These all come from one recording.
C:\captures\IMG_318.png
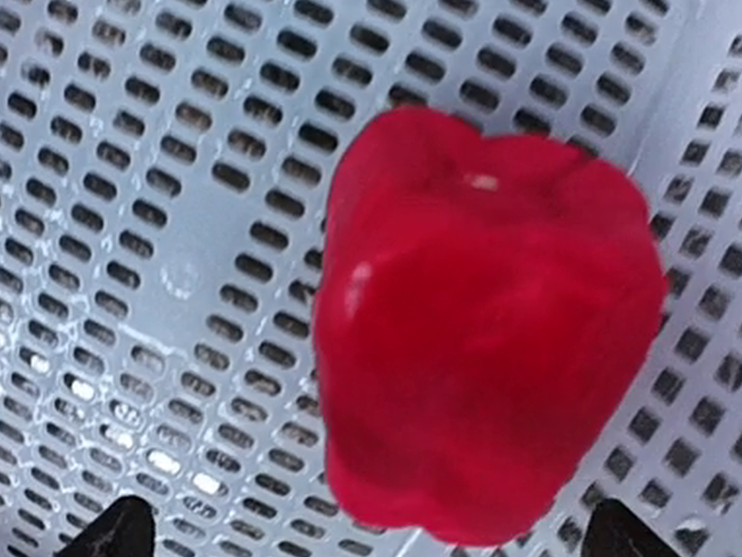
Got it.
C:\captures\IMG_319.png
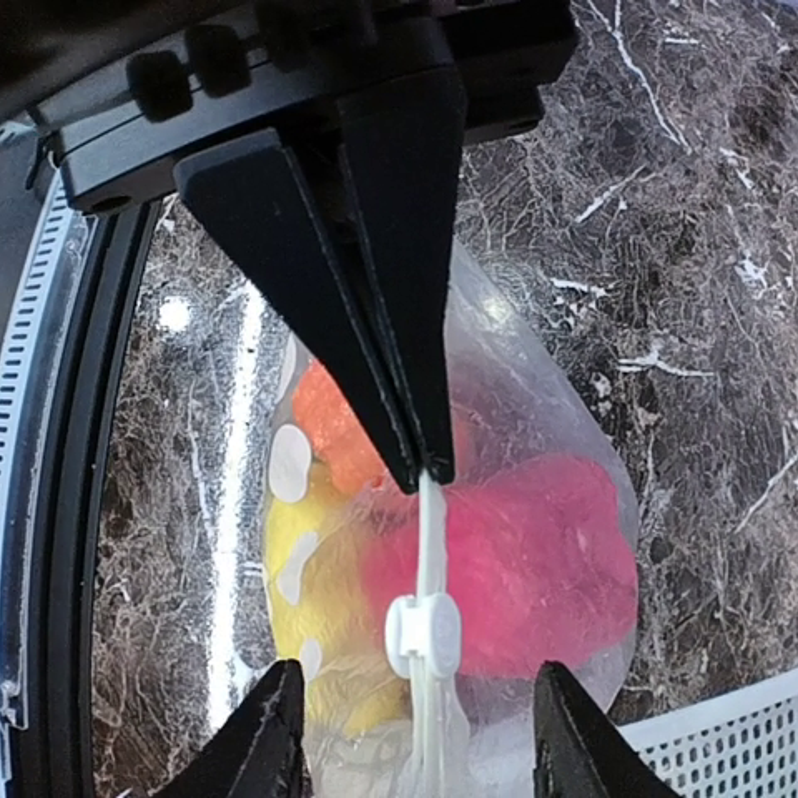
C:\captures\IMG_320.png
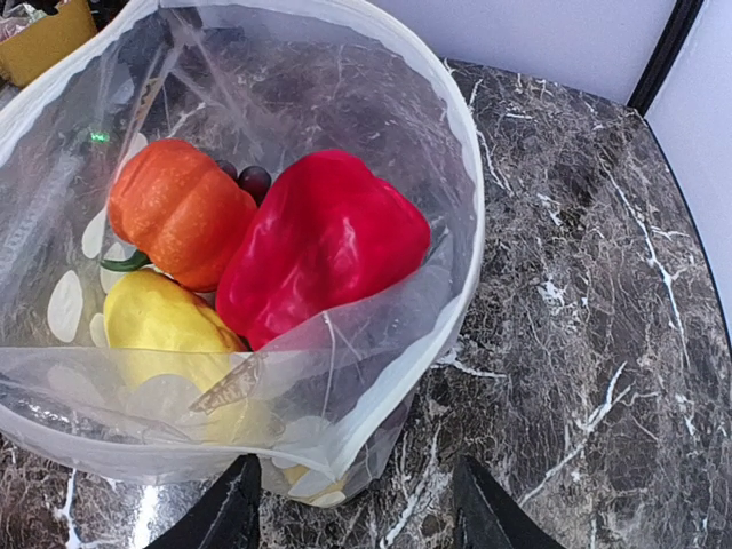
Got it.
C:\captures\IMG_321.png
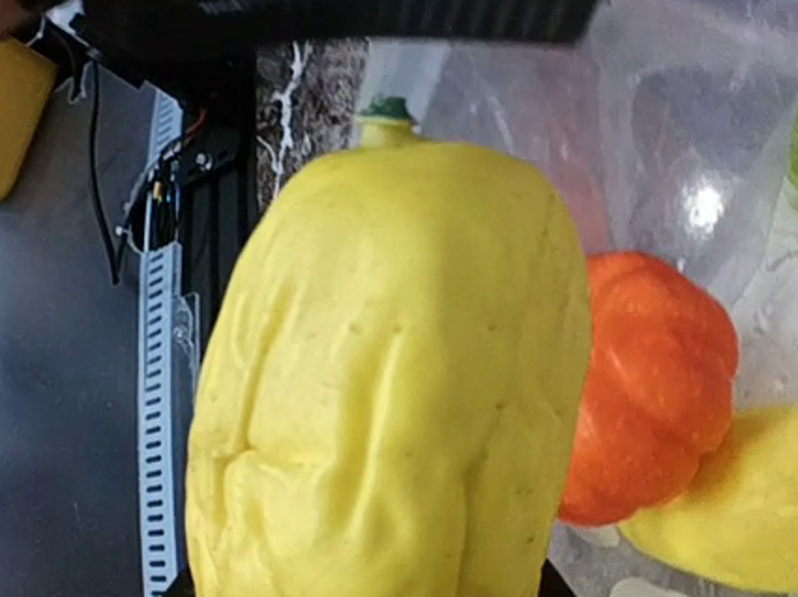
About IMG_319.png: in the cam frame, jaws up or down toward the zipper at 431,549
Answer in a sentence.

I'd say up.

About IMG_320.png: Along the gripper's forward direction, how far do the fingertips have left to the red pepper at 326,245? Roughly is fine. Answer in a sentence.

It's 6 cm.

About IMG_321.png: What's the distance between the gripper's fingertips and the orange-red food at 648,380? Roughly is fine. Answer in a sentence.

It measures 9 cm.

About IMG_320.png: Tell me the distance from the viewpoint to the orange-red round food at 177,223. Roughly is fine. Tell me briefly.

About 14 cm.

